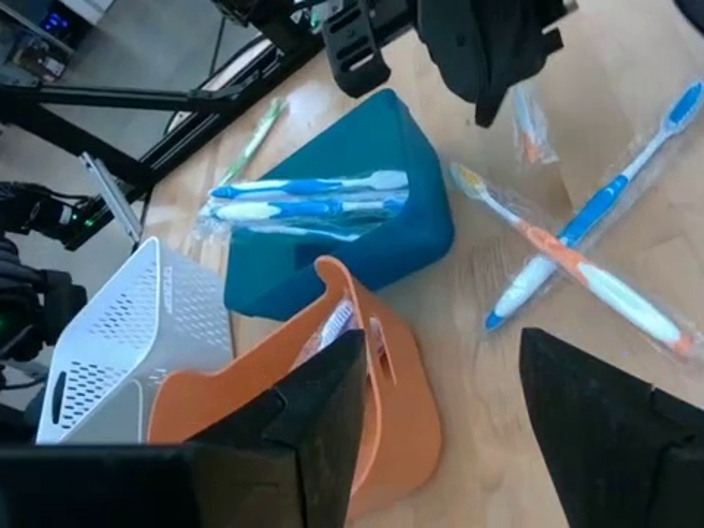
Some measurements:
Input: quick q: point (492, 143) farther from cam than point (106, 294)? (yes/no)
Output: No
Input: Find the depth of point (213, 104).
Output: About 69.1cm
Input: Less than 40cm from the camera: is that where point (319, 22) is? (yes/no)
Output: No
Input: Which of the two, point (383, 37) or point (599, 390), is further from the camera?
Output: Point (383, 37)
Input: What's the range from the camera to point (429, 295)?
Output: About 33.8cm
